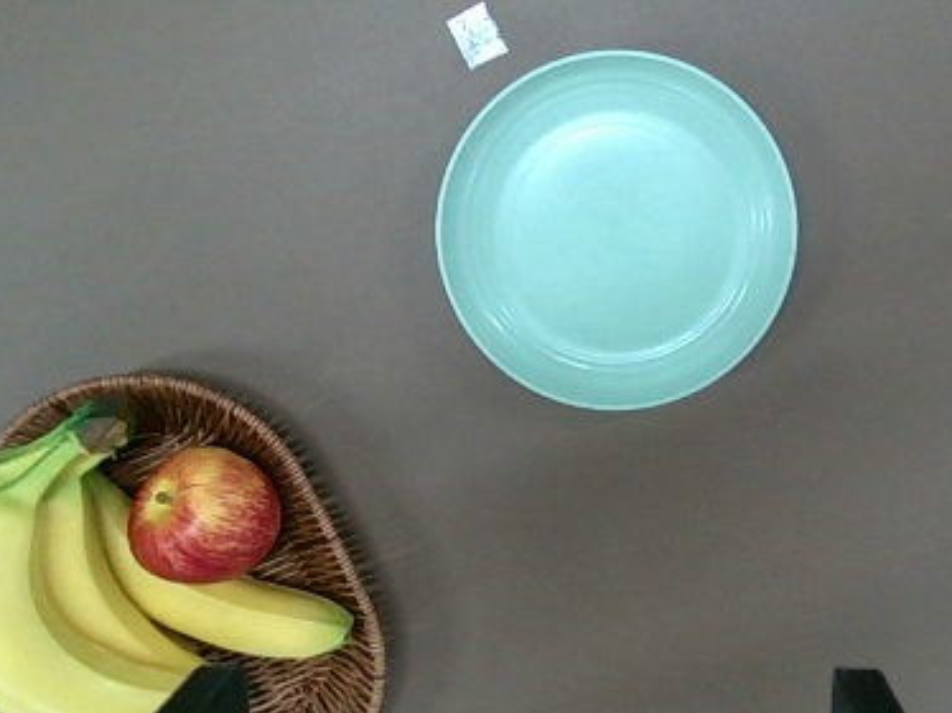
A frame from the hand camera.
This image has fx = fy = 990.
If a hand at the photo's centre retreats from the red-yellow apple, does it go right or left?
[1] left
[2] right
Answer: 2
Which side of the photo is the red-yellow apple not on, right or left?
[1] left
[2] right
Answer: 2
